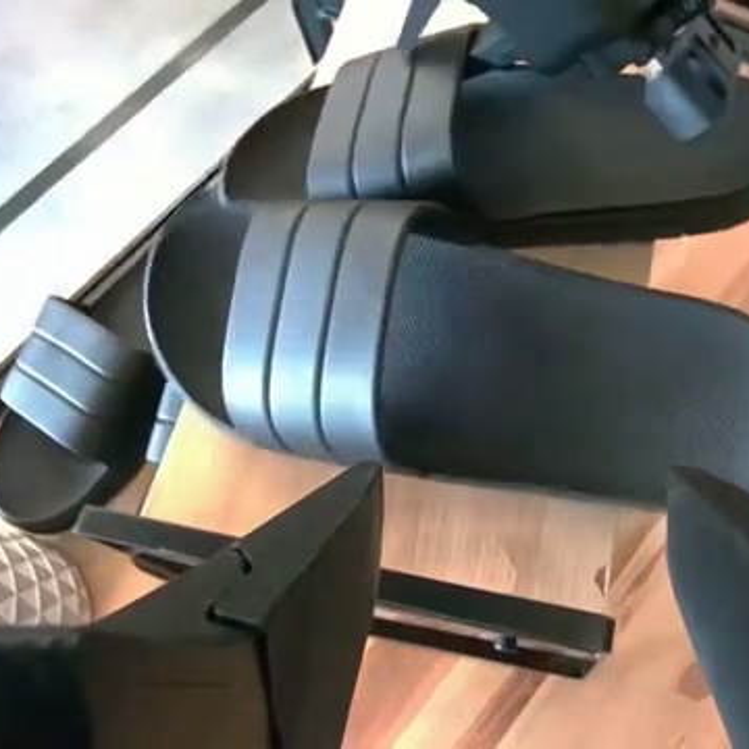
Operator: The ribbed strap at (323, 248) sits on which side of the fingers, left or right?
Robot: Left.
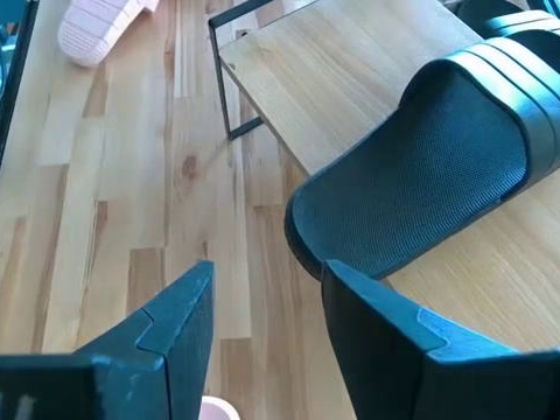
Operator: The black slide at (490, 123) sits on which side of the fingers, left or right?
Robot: Right.
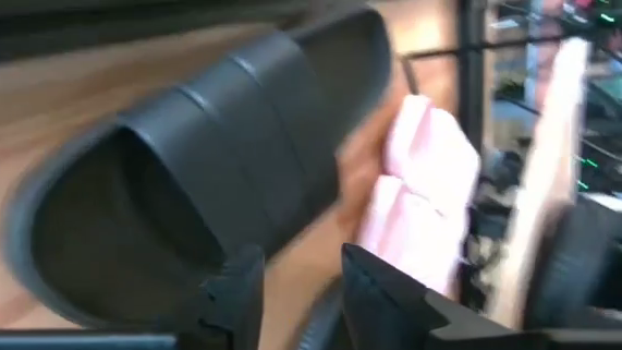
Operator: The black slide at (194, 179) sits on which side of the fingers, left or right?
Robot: Left.
